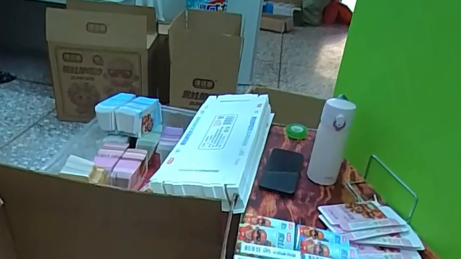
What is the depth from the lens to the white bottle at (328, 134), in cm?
79.9
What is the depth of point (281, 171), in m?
0.830
